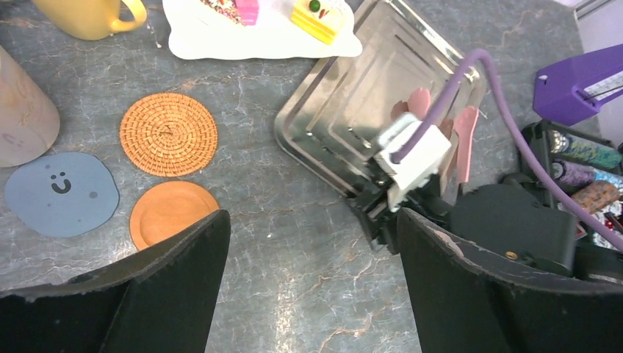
(1) Does the wooden coaster seen at 167,130 come before or after the image centre in a right-to-left scan?
Solution: After.
(2) Would nudging the camera leftward bring the blue-grey disc closer to the middle of the view?
Solution: Yes.
(3) From the camera's perspective, if the gripper moves sideways to knock the blue-grey disc aside, is the gripper side closest to the blue-grey disc its right or left?
Solution: Left.
